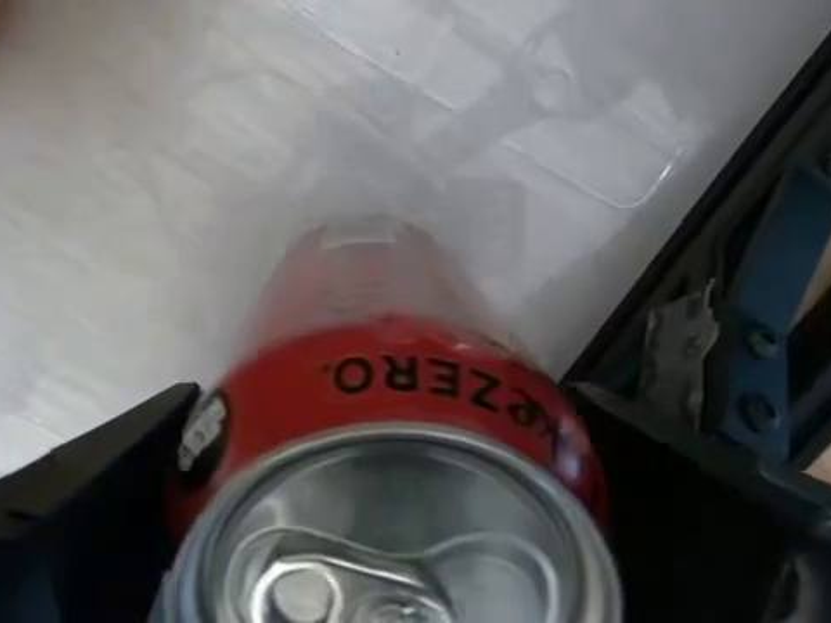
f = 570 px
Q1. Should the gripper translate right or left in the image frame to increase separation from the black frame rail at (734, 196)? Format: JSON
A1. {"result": "left"}

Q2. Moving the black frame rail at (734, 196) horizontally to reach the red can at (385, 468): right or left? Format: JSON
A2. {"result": "left"}

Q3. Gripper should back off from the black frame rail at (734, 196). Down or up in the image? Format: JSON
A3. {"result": "down"}

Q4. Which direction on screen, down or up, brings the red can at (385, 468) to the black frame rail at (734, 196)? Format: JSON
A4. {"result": "up"}

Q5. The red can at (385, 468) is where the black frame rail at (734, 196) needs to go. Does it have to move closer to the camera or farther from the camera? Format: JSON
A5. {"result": "closer"}

